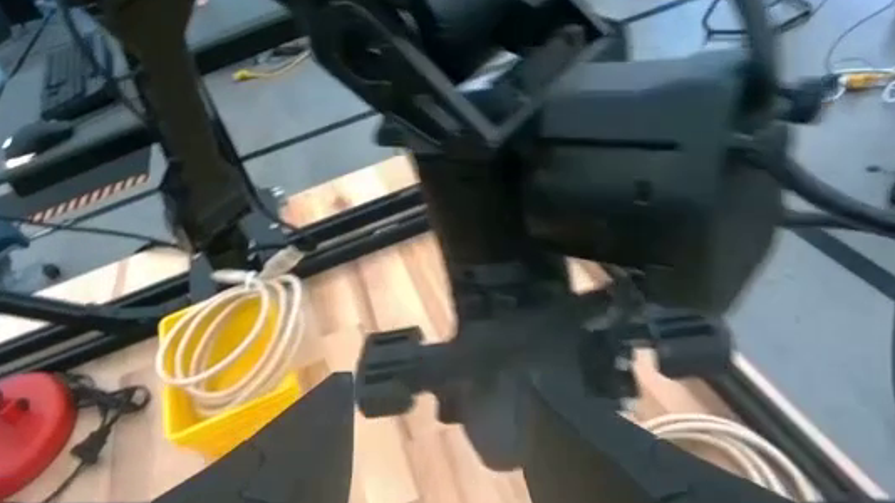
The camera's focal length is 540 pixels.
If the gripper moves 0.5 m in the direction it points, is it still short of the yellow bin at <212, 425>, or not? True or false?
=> false
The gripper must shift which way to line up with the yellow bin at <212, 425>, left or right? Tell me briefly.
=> My answer: left.
